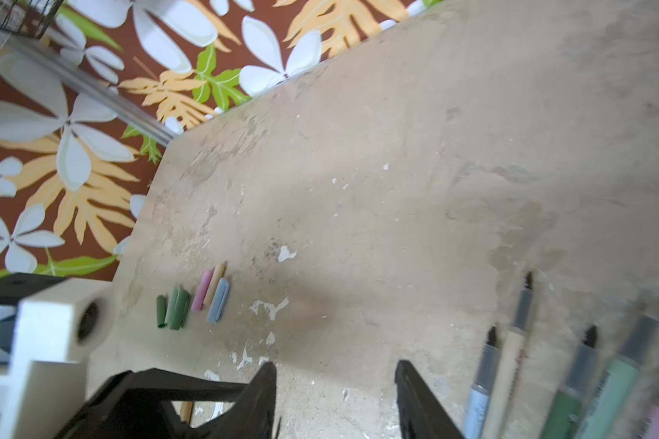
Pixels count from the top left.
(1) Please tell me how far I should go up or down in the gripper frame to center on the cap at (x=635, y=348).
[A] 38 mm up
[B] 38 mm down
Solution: B
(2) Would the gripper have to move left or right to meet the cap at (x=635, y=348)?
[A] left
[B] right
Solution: B
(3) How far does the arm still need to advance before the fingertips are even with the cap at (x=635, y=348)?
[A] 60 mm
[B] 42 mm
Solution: B
